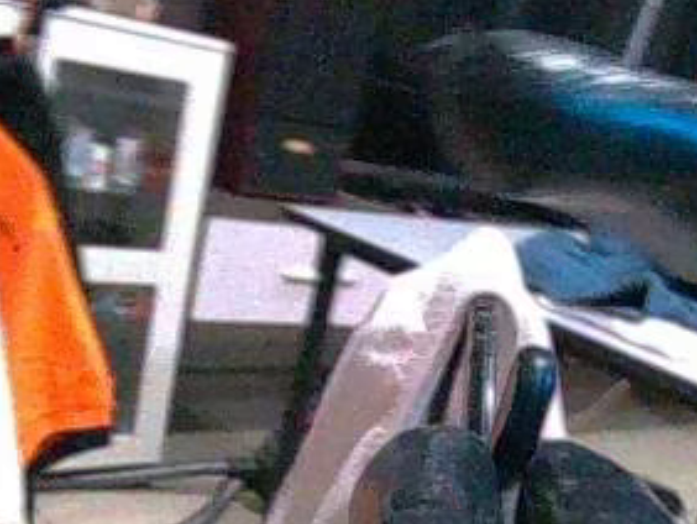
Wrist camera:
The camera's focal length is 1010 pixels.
> Distance of the point at (562,517) from the lens? A rough figure will do.
That's 75 mm.
> Given the point at (495,498) and the point at (3,206), return the one farther from the camera.
The point at (3,206) is the more distant one.
> What is the distance between the camera and the point at (67,339)? A rough figure will do.
906 mm from the camera.
> What is the distance between the camera and the point at (666,389)? A rough figure will do.
It's roughly 856 mm from the lens.
> Determine the distance from the point at (67,339) to the point at (495,515). A rough figure will do.
roughly 871 mm
> Could you check if the point at (446,512) is closer to the camera than 40 mm? Answer yes or no.
no
> depth of the point at (495,515)
A rough figure will do.
Depth: 76 mm.
